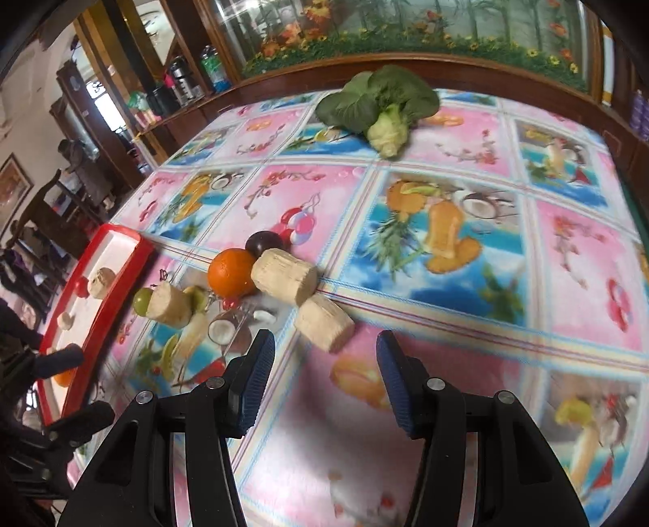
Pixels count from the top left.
What's the distance from my viewpoint to the spot at (366,355)?
(A) 2.6 inches
(B) 5.0 inches
B
Could you figure out which of the spot at (200,145) and the spot at (290,447) is farther away?
(A) the spot at (290,447)
(B) the spot at (200,145)
B
What distance separates the spot at (348,470) from the spot at (290,447)?
(A) 2.0 inches
(B) 1.3 inches
B
How far back from the lens is the spot at (395,429)?
(A) 4.0 inches
(B) 7.8 inches
A
